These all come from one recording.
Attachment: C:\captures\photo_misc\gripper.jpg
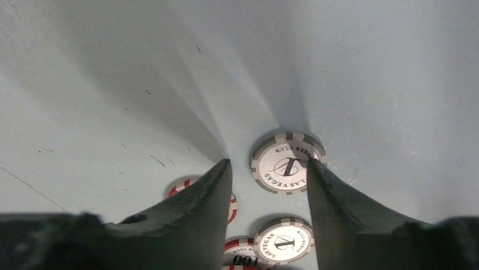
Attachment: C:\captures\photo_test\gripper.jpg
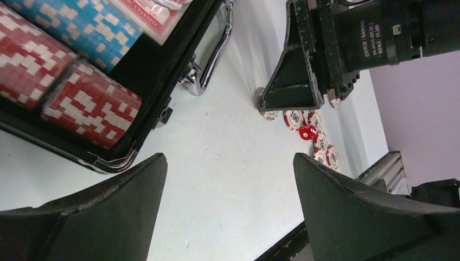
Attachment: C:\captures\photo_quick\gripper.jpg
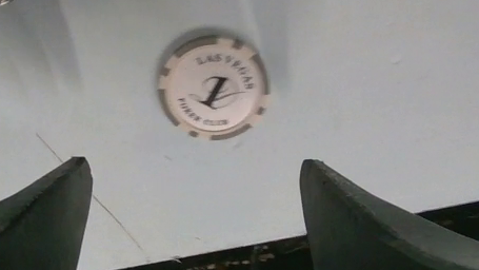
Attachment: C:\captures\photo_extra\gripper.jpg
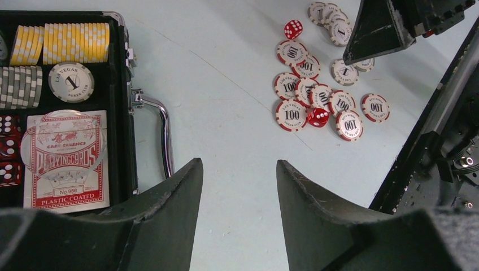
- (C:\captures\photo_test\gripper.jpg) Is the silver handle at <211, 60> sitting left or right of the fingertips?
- left
